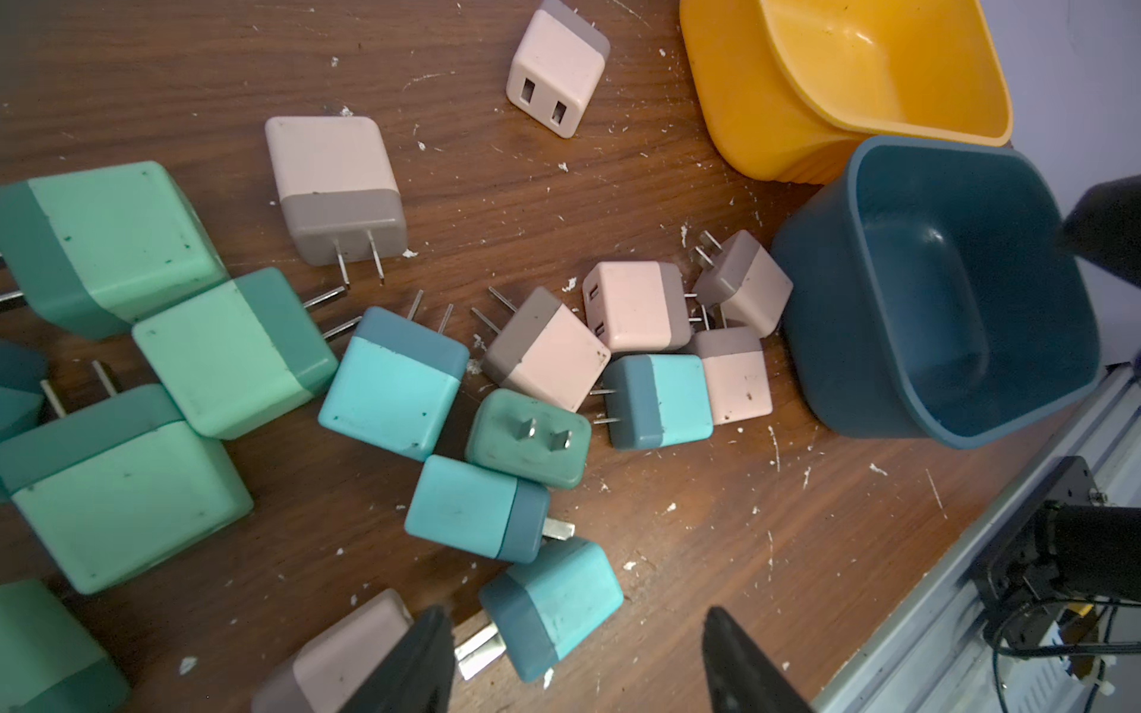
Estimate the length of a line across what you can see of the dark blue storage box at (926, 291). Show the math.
True size ≈ 16.0 cm
Opposite edges: (875, 138), (979, 445)
Size in pixels = sqrt((979 - 875)^2 + (445 - 138)^2) = 324 px
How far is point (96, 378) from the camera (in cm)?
13.6
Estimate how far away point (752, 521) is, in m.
0.228
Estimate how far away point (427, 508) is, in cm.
13.2
